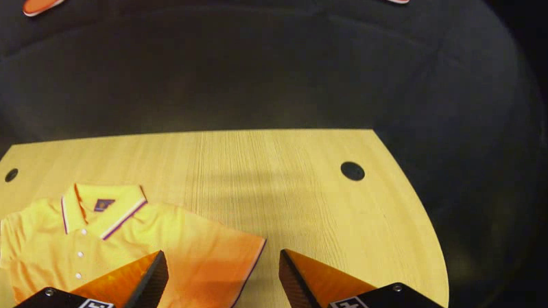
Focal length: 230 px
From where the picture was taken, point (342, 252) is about 27 cm away.
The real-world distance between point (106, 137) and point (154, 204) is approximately 27 cm.
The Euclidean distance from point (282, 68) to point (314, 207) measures 26 cm.
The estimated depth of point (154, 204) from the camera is 30 cm.
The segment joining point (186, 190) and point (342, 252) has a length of 27 cm.
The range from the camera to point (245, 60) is 33 cm.
